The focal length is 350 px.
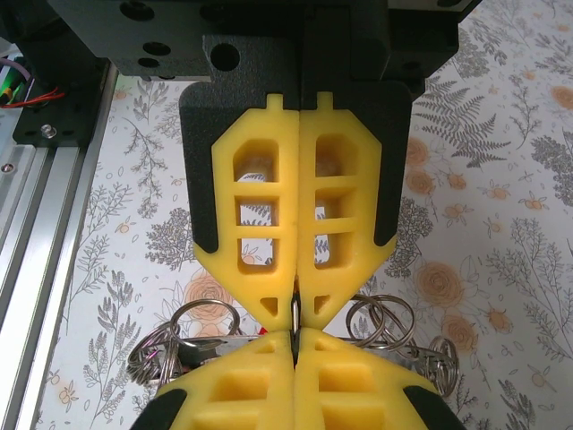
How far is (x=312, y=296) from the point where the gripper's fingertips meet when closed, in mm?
15

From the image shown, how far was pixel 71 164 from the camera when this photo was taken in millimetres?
340

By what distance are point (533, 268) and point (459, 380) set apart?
0.13 metres

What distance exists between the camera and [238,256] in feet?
0.29

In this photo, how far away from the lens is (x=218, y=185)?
83 mm

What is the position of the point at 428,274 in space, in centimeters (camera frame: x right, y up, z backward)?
(12.2, -5.2, -30.5)

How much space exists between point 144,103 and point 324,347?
1.245 ft

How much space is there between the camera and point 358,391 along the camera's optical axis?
2.85 inches

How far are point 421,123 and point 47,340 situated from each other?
40.9 cm

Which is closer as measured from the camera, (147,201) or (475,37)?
(147,201)

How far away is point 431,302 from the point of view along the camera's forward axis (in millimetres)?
292

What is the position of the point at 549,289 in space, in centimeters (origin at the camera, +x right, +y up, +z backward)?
(22.9, -6.6, -30.4)

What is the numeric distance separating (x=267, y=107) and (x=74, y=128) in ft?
1.14

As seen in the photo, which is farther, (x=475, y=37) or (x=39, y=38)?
(x=475, y=37)

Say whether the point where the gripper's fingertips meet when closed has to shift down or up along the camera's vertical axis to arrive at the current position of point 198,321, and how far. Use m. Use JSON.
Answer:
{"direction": "down", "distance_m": 0.048}

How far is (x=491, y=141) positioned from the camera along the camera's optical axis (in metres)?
0.39

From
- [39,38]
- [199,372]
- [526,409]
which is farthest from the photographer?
[39,38]

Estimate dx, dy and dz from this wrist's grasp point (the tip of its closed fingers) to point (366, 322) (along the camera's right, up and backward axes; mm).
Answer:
(61, -51, -188)

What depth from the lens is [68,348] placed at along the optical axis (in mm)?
258

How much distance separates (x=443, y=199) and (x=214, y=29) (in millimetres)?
316

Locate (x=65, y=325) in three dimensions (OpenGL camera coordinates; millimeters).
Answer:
(-171, -85, -265)

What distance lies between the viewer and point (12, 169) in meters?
0.33

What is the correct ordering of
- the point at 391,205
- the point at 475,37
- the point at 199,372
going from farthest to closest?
the point at 475,37
the point at 391,205
the point at 199,372

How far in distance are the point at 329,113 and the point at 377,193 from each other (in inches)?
0.93

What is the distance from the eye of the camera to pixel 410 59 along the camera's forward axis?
0.10m

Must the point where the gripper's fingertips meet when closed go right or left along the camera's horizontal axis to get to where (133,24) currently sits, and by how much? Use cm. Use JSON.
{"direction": "left", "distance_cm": 3.6}
